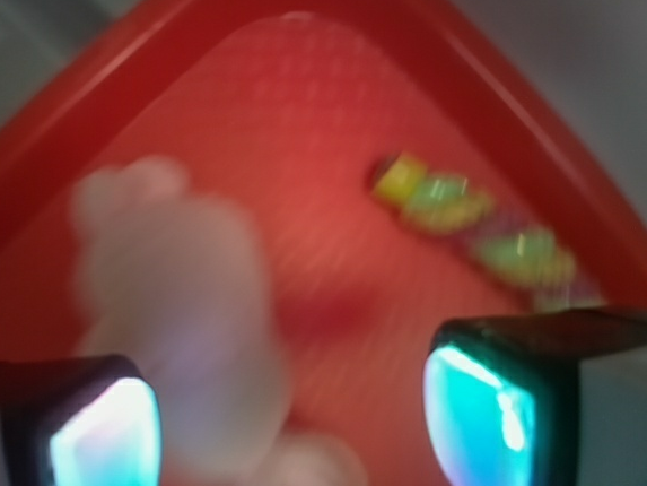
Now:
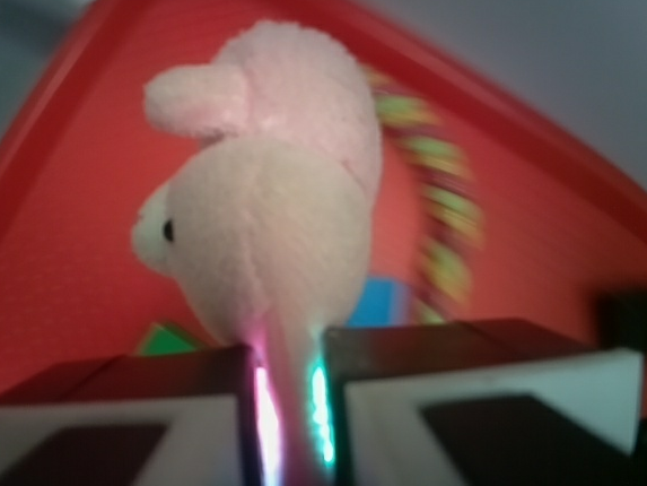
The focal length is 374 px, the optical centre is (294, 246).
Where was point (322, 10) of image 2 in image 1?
[530, 133]
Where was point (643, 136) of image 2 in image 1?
out of view
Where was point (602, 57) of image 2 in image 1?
out of view
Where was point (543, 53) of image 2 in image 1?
out of view
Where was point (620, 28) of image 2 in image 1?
out of view
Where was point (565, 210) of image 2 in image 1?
out of view
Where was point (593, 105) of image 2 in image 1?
out of view
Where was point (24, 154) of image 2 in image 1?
out of view
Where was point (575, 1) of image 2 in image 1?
out of view
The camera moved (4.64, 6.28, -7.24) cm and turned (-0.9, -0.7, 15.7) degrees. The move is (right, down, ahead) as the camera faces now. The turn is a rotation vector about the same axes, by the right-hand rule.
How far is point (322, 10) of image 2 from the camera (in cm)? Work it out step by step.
In image 1: (530, 133)
Lens distortion: too large to triangulate
Depth: about 17.9 cm
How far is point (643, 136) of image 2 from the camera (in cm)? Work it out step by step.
In image 1: out of view, so can't triangulate
Depth: about 20.1 cm
